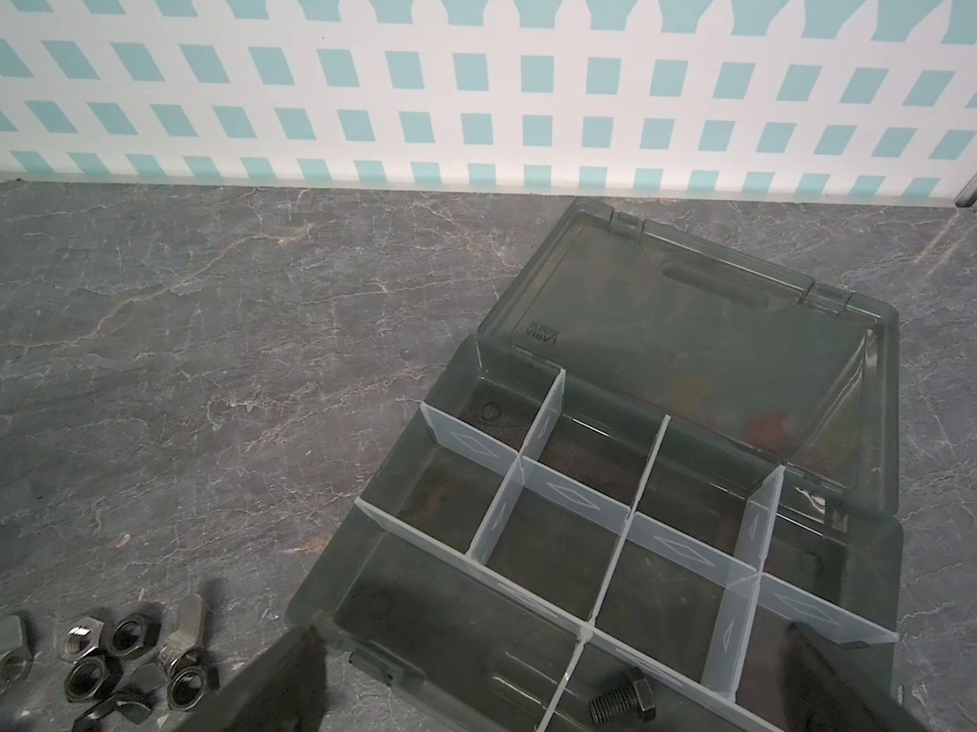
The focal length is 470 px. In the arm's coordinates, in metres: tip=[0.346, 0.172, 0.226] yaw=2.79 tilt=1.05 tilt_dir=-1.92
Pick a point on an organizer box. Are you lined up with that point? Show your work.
Organizer box: pixel (355, 562)
Going straight down, the gripper lands at: (551, 707)
Error right in the picture ≈ -0.124 m
Error up in the picture ≈ 0.071 m
Picture right, in the arm's axes = (cos(yaw), sin(yaw)) = (cos(2.79), sin(2.79)) = (-0.939, 0.344)
Picture up, in the arm's axes = (-sin(yaw), cos(yaw)) = (-0.344, -0.939)
Move = error right · picture right + error up · picture up = -0.124 · (-0.939, 0.344) + 0.071 · (-0.344, -0.939) = (0.092, -0.109) m
Target = tip + move = (0.346, 0.172) + (0.092, -0.109) = (0.438, 0.063) m
Distance to move = √(0.092² + (-0.109)²) = 0.143 m
Lined up (within 0.02 m)? 0.143 ≥ 0.02, so no
